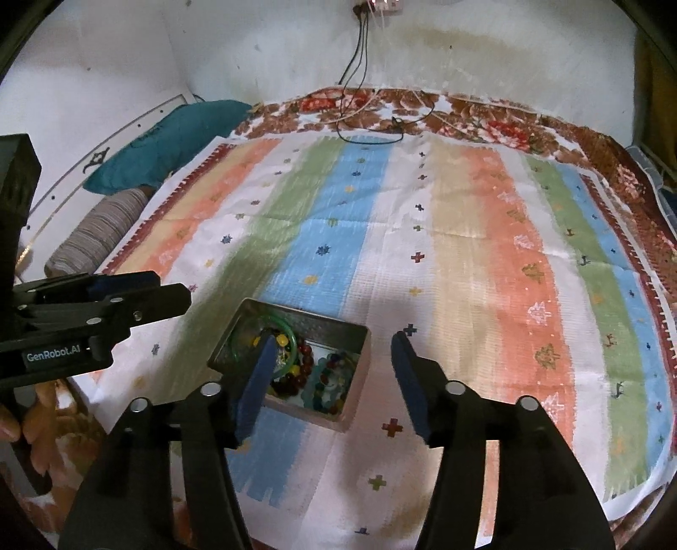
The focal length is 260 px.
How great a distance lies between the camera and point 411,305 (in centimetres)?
31.4

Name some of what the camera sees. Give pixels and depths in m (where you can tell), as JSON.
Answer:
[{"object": "striped bolster", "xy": [97, 233]}, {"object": "small metal tin", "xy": [360, 377]}, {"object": "green bangle", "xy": [288, 328]}, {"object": "teal pillow", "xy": [169, 140], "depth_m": 0.675}, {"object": "striped cloth", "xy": [423, 237], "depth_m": 0.382}]

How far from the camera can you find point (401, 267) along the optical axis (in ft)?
1.164

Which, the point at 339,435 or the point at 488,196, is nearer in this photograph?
the point at 339,435

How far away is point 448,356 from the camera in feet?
0.866

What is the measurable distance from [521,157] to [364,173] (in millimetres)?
469

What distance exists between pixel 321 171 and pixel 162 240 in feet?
1.290

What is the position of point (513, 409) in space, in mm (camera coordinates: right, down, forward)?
(60, 45, 65)

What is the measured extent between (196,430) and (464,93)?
1.094 meters

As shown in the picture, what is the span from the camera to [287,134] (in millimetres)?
747

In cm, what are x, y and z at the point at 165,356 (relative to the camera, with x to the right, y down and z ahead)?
(-24.0, 11.2, 29.3)

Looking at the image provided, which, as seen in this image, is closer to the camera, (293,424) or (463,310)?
(293,424)

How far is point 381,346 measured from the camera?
0.286m

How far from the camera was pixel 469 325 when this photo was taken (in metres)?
0.285

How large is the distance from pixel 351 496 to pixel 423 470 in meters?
0.071

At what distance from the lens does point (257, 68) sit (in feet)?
2.667

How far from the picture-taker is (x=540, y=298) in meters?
0.291

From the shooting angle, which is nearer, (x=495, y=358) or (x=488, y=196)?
(x=495, y=358)
